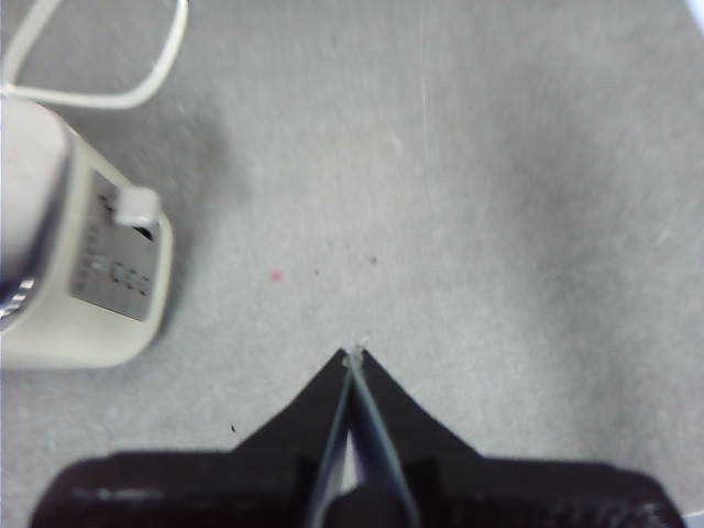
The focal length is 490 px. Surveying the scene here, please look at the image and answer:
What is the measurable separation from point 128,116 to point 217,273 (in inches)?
7.47

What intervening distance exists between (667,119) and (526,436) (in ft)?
1.083

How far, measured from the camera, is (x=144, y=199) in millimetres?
329

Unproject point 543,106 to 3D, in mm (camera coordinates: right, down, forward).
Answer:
(178, -152, 485)

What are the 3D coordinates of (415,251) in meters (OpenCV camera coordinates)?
(0.050, -0.010, 0.453)

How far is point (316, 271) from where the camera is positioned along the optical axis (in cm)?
45.1

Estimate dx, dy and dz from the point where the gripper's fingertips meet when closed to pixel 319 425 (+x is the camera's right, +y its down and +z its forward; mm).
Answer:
(-7, 3, -45)

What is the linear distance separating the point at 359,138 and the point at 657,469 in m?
0.385

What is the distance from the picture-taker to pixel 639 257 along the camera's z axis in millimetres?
446

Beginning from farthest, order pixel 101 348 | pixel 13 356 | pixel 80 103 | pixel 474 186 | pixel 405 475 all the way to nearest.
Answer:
pixel 80 103 > pixel 474 186 > pixel 101 348 > pixel 13 356 > pixel 405 475

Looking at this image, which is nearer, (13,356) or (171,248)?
(13,356)

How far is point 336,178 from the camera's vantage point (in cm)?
47.3

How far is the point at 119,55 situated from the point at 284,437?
549mm

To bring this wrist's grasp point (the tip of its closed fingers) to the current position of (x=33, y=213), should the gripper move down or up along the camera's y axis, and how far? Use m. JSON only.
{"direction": "up", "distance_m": 0.053}

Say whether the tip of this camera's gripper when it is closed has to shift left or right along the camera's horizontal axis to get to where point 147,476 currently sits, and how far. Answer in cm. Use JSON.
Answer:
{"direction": "left", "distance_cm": 2.3}

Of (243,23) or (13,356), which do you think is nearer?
(13,356)

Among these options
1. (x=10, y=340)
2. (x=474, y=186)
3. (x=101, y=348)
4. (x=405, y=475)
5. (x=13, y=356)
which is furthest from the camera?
(x=474, y=186)

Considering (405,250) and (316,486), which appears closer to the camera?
(316,486)

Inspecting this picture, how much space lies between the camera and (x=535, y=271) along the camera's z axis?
445 millimetres

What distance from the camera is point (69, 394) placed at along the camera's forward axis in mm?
428

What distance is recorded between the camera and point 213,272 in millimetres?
453

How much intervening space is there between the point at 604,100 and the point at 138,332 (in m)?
0.473

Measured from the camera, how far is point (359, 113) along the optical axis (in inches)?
19.27

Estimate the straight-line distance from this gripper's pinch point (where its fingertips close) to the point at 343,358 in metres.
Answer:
0.011

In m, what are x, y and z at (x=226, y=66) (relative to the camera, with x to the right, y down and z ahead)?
(-0.138, -0.200, 0.509)

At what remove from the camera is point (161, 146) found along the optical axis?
0.485 metres

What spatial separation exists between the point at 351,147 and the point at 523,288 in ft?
0.681
